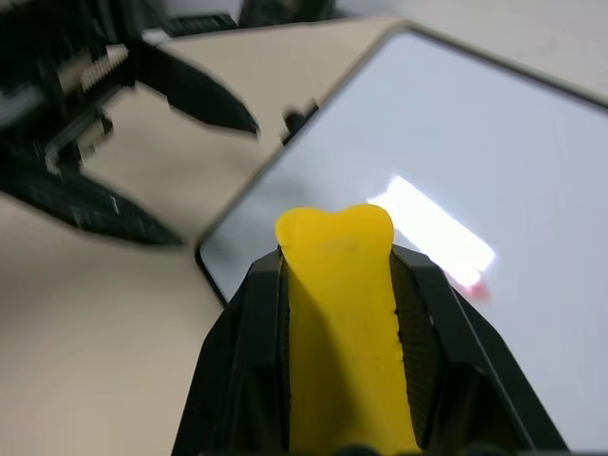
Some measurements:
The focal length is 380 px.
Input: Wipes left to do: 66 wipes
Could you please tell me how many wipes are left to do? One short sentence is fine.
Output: There are 66 wipes left to do.
Input: Give me the range from the camera to the eraser @ x=343, y=323.
Output: The eraser @ x=343, y=323 lies at roughly 86 mm from the camera.
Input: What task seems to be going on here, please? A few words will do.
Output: Possibly wiping a whiteboard
Input: Do you think the spot at pixel x=382, y=399 or the spot at pixel x=68, y=152 is closer to the camera?
Output: Between the spot at pixel x=382, y=399 and the spot at pixel x=68, y=152, the one closer to the camera is the spot at pixel x=382, y=399.
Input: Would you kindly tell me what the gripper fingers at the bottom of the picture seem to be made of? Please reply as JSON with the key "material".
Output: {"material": "plastic"}
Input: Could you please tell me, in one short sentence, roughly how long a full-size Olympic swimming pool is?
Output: An Olympic swimming pool is 50 metres long.
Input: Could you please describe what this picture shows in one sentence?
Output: A dark gripper holds a yellow object near a pale, dark-edged board on a beige surface, with another dark gripper at the upper left.
